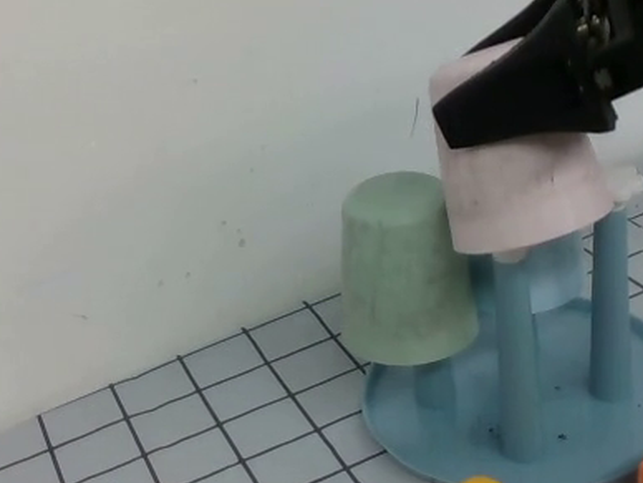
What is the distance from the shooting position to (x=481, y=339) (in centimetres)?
62.3

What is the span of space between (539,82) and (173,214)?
12.22 inches

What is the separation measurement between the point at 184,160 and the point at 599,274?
267 millimetres

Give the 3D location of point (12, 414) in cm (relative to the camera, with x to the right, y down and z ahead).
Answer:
(-20.0, 11.2, 65.5)

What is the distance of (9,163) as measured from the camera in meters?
0.594

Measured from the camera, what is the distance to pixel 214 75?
0.633 m

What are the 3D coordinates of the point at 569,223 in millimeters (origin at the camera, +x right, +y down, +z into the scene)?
(112, -8, 457)

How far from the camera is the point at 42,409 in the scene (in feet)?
2.177

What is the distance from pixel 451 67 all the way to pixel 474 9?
0.898 feet

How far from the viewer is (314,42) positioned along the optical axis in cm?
65.8

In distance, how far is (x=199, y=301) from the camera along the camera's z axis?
0.691m

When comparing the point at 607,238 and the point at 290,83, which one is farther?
the point at 290,83

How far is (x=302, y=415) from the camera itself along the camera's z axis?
2.027 ft

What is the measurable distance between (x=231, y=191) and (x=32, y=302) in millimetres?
144

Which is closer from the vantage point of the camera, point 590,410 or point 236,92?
point 590,410

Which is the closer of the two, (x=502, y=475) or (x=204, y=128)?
(x=502, y=475)

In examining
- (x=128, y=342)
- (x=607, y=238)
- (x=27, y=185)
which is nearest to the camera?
(x=607, y=238)

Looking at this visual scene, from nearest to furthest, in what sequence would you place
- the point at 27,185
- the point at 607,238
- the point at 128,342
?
the point at 607,238, the point at 27,185, the point at 128,342

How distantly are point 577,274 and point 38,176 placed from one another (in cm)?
31.8

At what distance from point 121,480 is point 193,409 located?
0.070 meters

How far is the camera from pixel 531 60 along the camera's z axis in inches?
16.05

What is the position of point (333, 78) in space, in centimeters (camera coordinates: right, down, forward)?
(0.8, -10.7, 67.4)

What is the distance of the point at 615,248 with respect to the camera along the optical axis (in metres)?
0.529
